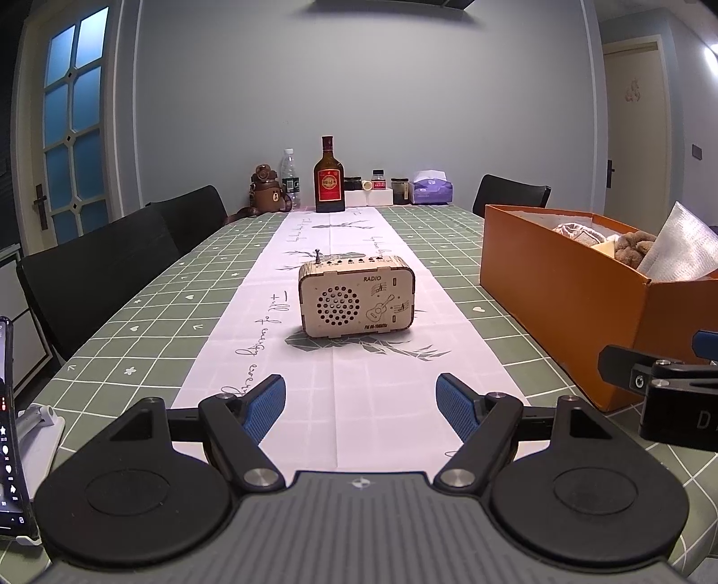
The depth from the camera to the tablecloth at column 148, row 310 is 0.423 m.
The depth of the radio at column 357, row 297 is 0.332 m.
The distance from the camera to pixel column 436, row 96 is 1.096 m.
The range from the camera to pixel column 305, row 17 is 0.919 m.
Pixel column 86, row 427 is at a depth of 0.204 m.
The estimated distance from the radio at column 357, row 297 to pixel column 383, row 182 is 0.941 m.
